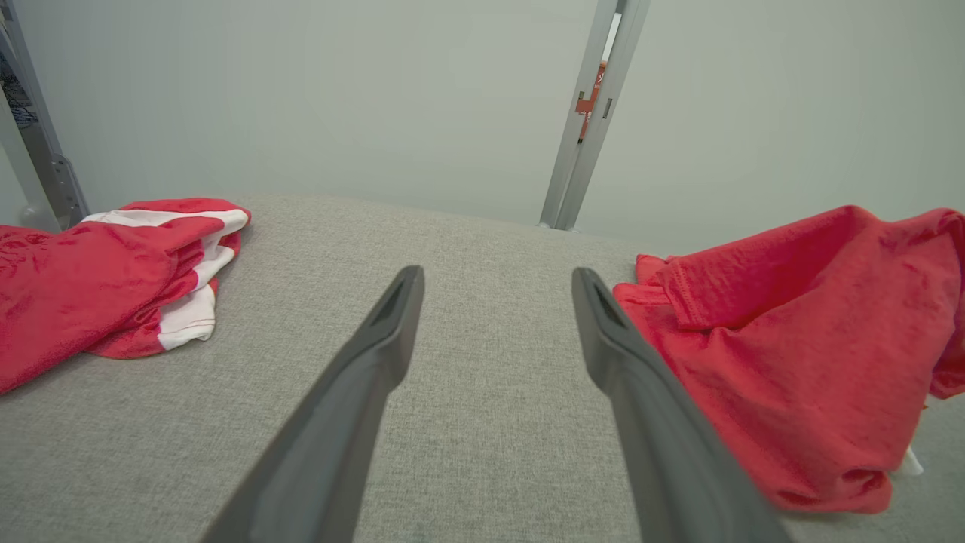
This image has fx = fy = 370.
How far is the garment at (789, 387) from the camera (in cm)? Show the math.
True span ≈ 16.1 cm
Endpoints: (789, 225), (789, 508)
Apparent span = 508 − 225 = 283 px
Depth = focal length × true span ÷ apparent span = 370 × 16.1 ÷ 283 = 21.0 cm
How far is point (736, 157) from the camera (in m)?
0.703
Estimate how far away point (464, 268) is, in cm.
33.3
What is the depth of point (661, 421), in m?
0.061
